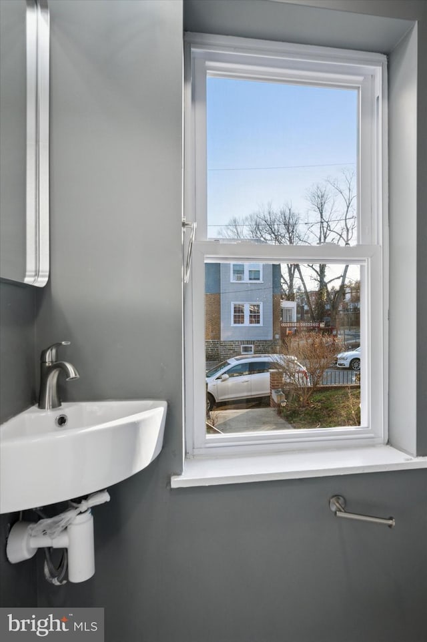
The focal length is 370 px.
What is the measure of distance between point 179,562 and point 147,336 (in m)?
0.66

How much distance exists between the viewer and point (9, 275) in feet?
2.78

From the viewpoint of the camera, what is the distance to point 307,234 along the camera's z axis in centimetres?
135

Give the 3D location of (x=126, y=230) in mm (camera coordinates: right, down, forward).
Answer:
(-245, -255, 1056)

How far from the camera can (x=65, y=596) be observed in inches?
41.5

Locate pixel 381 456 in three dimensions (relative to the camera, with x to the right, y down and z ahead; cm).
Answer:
(55, 45, 124)

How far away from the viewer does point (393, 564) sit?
1212mm

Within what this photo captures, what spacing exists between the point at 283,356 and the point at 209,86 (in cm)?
98

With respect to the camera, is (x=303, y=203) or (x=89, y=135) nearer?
(x=89, y=135)

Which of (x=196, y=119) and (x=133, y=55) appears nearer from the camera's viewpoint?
(x=133, y=55)

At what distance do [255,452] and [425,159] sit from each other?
1117mm

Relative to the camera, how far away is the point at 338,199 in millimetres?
1382

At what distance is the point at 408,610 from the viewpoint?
1.22 metres

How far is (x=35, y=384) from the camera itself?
3.38ft

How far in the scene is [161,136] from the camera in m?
1.06

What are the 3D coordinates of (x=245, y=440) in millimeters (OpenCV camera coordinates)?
(110, 405, 1275)

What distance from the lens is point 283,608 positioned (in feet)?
3.75

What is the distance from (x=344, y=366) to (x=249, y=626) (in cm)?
88

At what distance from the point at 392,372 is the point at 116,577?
110cm

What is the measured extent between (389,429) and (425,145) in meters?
0.97
